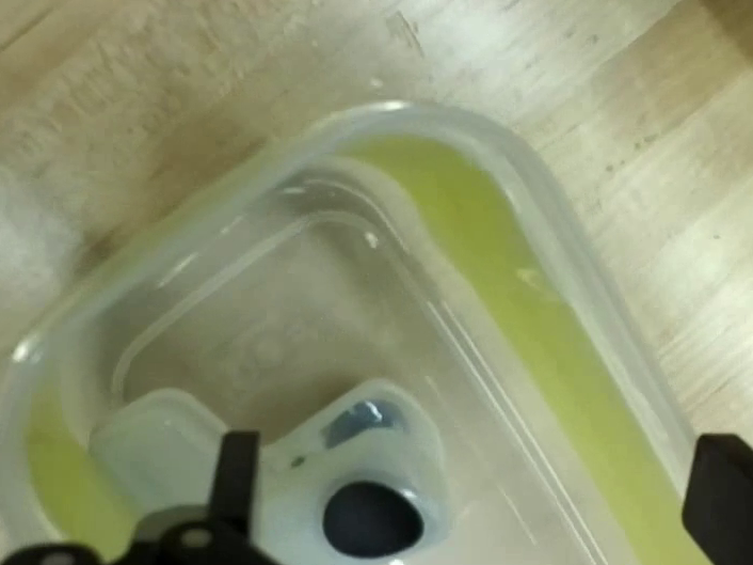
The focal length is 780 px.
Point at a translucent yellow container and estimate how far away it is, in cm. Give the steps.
Pixel: (365, 311)
Edge pixels: (17, 348), (665, 385)
Size in pixels = √((665 - 17)² + (385 - 348)²) = 649 px
True size ≈ 18.0 cm
Depth = focal length · true size / size in pixels = 780 · 18.0 / 649 = 21.6 cm
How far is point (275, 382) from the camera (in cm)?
20.7
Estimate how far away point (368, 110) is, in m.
0.192
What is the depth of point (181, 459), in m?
0.182
